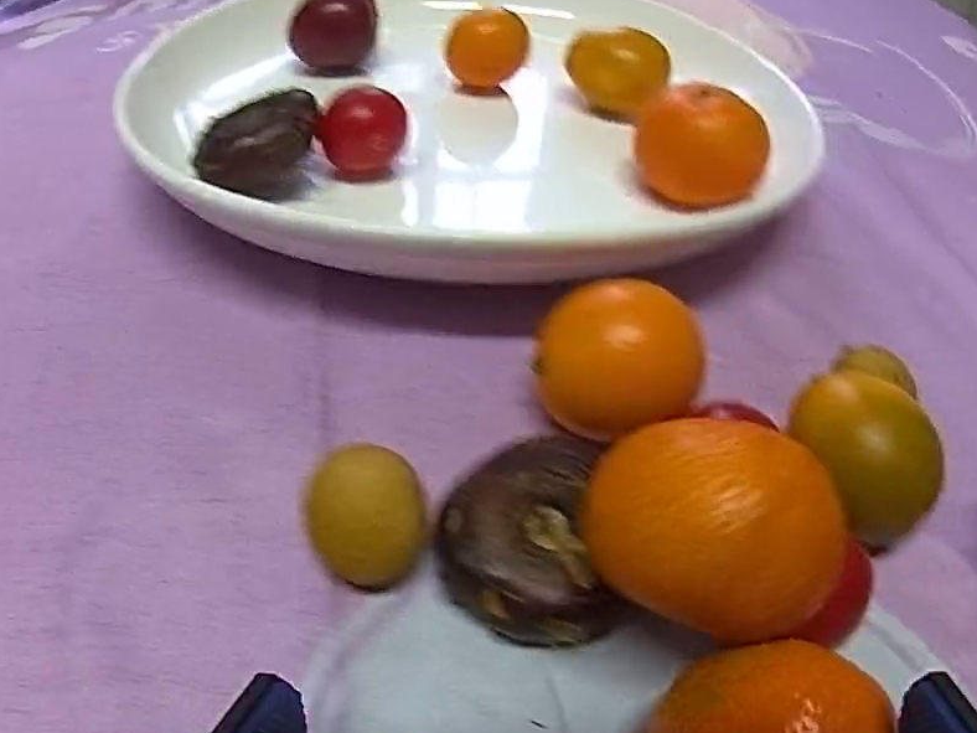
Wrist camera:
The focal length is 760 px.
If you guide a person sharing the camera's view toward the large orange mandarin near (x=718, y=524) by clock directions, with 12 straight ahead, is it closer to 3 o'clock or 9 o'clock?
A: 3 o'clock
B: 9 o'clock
A: 3 o'clock
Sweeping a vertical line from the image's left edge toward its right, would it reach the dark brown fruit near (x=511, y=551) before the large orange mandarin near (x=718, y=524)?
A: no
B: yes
B: yes
